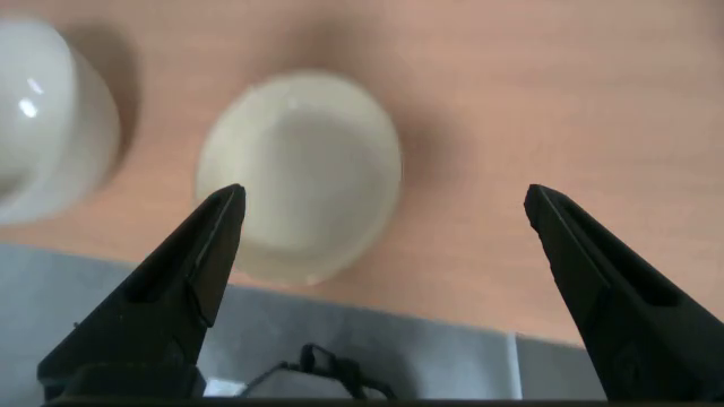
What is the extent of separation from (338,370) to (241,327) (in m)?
0.282

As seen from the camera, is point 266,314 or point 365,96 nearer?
point 365,96

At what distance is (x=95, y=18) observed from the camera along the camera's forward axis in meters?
0.318

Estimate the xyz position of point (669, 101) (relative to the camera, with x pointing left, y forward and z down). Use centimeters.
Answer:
(-17.5, 20.8, -5.7)

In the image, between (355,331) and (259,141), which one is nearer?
(259,141)

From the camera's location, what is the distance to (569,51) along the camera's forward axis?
8.89 inches

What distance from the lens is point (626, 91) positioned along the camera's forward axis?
0.214 m

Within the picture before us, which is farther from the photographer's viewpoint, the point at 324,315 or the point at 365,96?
the point at 324,315

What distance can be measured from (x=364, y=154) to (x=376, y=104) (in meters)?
0.035

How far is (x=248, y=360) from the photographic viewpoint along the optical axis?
953 mm

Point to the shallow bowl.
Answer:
[301,175]

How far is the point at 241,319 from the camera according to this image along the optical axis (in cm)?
97.7

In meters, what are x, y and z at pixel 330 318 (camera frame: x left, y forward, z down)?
(0.071, 0.910, 0.286)

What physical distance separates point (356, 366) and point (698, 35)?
0.857 m

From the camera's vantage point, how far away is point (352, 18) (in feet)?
0.865

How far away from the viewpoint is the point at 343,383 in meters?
0.870

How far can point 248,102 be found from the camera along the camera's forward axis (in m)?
0.259

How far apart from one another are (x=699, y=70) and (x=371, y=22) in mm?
198
